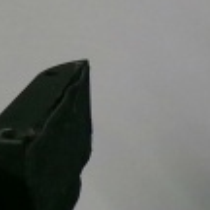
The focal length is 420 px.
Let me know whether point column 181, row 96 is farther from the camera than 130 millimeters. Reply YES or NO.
YES
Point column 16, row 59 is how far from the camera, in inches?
9.6 inches
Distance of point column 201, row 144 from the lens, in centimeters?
17.9 centimeters
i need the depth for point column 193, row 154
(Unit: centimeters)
17.7 centimeters
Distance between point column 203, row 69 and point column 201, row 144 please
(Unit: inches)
1.6 inches
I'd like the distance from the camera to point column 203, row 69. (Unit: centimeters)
19.9 centimeters
